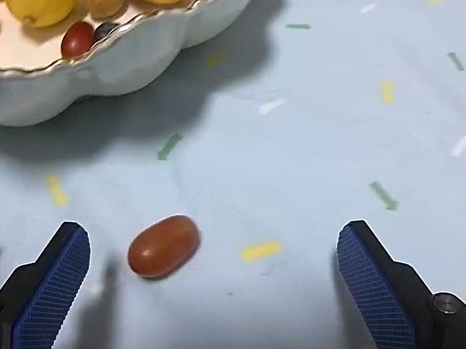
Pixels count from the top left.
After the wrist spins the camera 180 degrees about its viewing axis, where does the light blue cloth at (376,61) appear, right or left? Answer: Left
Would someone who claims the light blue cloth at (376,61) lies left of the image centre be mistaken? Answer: Yes
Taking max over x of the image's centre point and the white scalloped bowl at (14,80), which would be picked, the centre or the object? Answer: The centre
